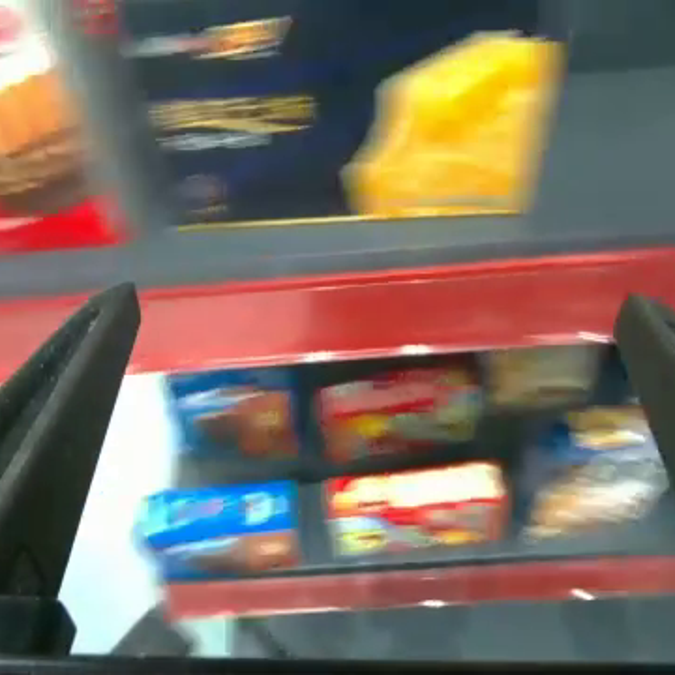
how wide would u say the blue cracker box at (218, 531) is 0.080 m.
